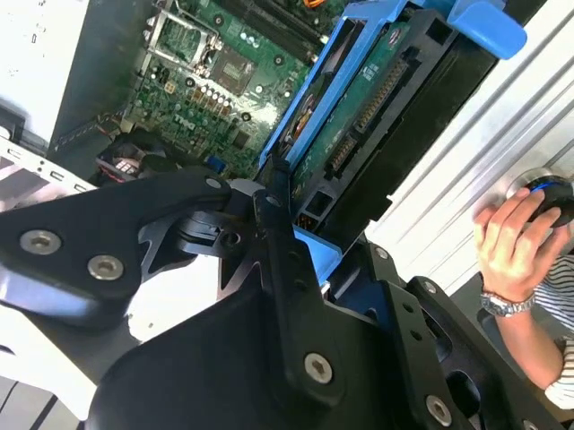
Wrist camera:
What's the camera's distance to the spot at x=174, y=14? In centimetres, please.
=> 35.8 centimetres
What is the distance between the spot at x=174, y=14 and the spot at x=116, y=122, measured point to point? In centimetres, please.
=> 13.0 centimetres
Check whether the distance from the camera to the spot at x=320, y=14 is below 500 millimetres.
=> yes
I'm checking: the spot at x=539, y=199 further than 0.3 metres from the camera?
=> yes
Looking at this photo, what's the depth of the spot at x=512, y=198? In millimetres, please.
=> 438 millimetres
